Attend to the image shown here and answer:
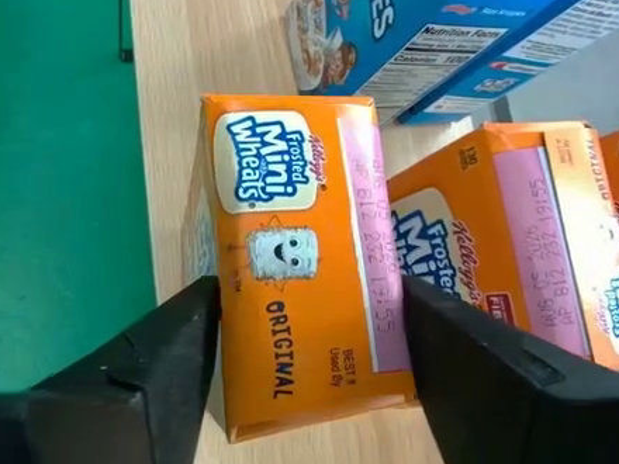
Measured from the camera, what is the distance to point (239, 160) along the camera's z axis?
3.65 inches

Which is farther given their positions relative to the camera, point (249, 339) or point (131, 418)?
point (249, 339)

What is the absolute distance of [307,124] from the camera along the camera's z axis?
98mm

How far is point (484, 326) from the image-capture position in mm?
79

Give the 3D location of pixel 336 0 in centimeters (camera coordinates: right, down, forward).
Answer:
(1.2, -10.1, 19.7)

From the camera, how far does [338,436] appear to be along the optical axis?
0.225 m

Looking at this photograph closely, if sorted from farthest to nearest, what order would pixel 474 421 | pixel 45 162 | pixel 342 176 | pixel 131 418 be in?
pixel 45 162, pixel 342 176, pixel 474 421, pixel 131 418

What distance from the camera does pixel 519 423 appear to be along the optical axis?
0.065m

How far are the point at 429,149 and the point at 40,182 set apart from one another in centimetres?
27.2

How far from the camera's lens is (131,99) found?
35.7 centimetres

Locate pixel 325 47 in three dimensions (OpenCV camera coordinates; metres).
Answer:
(0.007, -0.085, 0.210)

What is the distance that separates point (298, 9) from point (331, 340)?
0.638ft

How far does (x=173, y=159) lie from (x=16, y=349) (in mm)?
196

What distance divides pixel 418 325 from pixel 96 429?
0.065 meters

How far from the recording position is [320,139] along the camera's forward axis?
0.321 ft

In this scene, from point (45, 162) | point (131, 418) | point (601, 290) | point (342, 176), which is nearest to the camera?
point (131, 418)

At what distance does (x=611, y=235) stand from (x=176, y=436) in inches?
4.64

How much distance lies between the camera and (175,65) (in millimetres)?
222

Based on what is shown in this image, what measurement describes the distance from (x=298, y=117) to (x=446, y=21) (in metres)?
0.085

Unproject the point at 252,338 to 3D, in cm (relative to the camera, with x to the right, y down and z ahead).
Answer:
(-1.1, 2.0, 8.8)

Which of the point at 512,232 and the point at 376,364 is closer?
the point at 376,364

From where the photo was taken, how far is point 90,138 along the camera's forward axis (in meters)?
0.339

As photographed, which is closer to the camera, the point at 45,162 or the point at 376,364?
the point at 376,364
